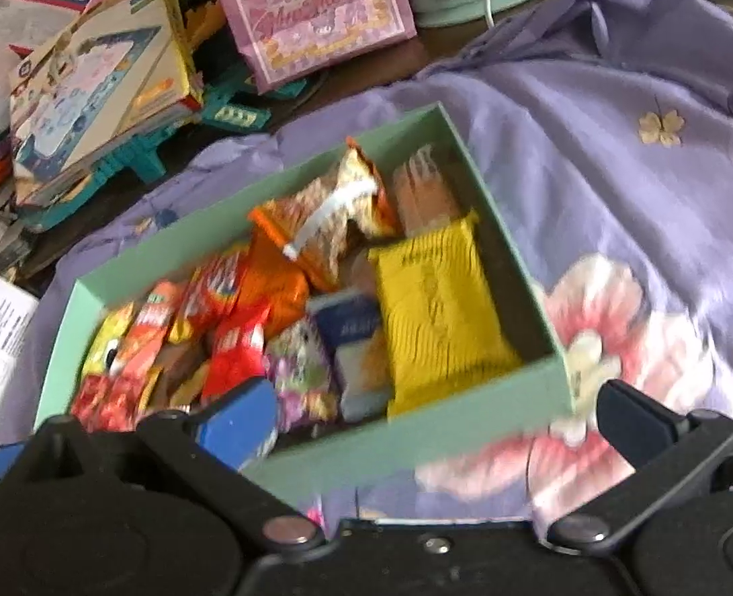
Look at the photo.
Q: How far is the yellow packet located at (443, 316) from the purple floral cloth located at (651, 195)? (Unit: cm) Leave out the unit.
A: 17.2
Q: I'd like the distance from the camera to the purple floral cloth located at (651, 195). (Unit: cm) Leave out the unit.
A: 28.7
Q: What depth does the camera see the spot at (544, 200) at? (Unit: cm) Leave out the unit.
A: 32.5
Q: How much distance separates the camera from the mint green box located at (469, 417)? (Unit: cm) Leave out the unit.
A: 21.7
Q: how far away is the spot at (439, 591) from the camera in this shot
(Unit: cm) Leave out the unit.
A: 4.8
Q: Work out how far the toy box located at (100, 81) is from the mint green box located at (469, 417). (Unit: cm) Leave out the unit.
A: 61.9
Q: Which is nearer in depth, the toy box located at (100, 81) or the yellow packet located at (443, 316)?
A: yellow packet
